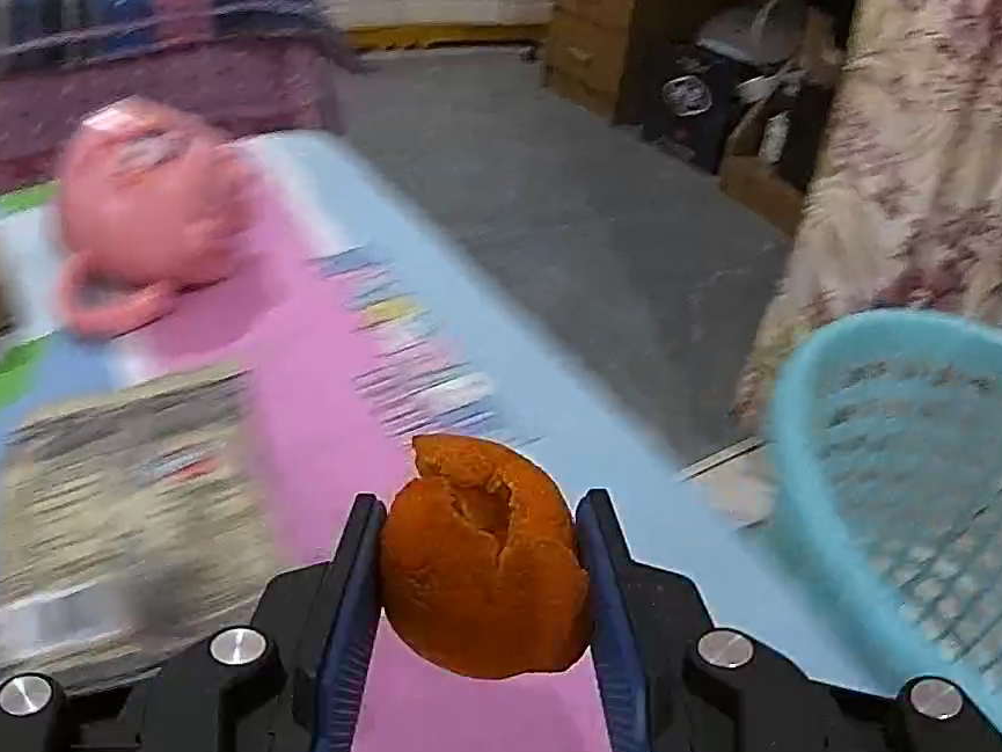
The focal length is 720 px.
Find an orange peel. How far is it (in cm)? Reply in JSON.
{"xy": [485, 570], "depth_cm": 9.8}
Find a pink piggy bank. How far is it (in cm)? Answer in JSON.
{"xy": [144, 211], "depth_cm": 26.2}
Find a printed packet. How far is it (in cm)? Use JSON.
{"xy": [132, 518], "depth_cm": 18.2}
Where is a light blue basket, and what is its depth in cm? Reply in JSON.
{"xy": [989, 530], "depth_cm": 33.8}
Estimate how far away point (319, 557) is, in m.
0.200
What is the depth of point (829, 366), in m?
0.298
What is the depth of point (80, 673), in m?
0.148
